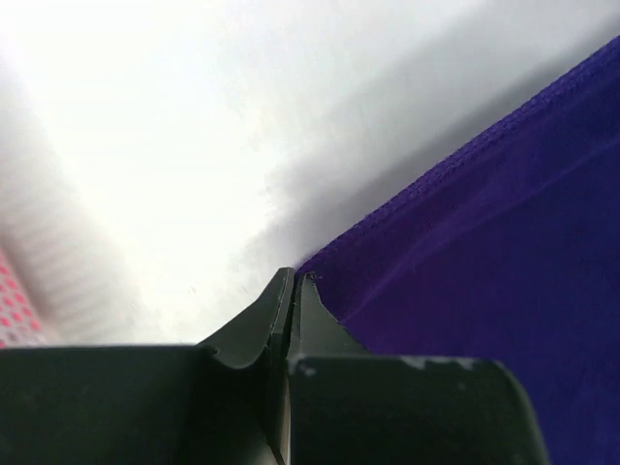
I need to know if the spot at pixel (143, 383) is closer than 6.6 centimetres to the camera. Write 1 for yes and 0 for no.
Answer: 1
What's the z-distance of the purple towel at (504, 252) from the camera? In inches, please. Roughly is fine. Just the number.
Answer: 10
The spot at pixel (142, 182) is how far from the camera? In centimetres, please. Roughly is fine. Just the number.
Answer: 26
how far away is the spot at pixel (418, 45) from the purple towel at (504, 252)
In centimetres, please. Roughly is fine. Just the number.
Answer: 15
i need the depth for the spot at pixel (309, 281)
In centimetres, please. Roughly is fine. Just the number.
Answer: 13
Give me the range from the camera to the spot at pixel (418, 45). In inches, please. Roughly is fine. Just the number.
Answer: 10
